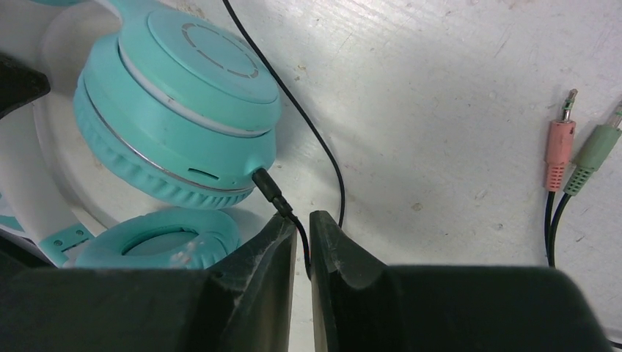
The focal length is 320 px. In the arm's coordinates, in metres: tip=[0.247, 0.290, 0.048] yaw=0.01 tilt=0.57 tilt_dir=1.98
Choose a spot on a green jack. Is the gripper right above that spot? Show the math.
Green jack: pixel (590, 158)
Where the gripper would land: (319, 184)
Offset right in the image ≈ 0.126 m
Offset up in the image ≈ 0.028 m
Image right, in the arm's axes = (cos(yaw), sin(yaw)) = (cos(0.01), sin(0.01)) = (1.000, 0.010)
Image up, in the arm's axes = (-sin(yaw), cos(yaw)) = (-0.010, 1.000)
Move = offset right · image right + offset up · image up = 0.126 · (1.000, 0.010) + 0.028 · (-0.010, 1.000) = (0.126, 0.029) m
New position = tip + move = (0.247, 0.290) + (0.126, 0.029) = (0.373, 0.319) m
Distance to move = √(0.126² + 0.029²) = 0.129 m
Lined up (within 0.02 m)? 0.129 ≥ 0.02, so no
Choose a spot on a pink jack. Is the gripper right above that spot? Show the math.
Pink jack: pixel (559, 150)
Where the gripper would land: (319, 184)
Offset right in the image ≈ 0.113 m
Offset up in the image ≈ 0.031 m
Image right, in the arm's axes = (cos(yaw), sin(yaw)) = (cos(0.01), sin(0.01)) = (1.000, 0.010)
Image up, in the arm's axes = (-sin(yaw), cos(yaw)) = (-0.010, 1.000)
Move = offset right · image right + offset up · image up = 0.113 · (1.000, 0.010) + 0.031 · (-0.010, 1.000) = (0.113, 0.032) m
New position = tip + move = (0.247, 0.290) + (0.113, 0.032) = (0.360, 0.322) m
Distance to move = √(0.113² + 0.032²) = 0.117 m
Lined up (within 0.02 m)? 0.117 ≥ 0.02, so no
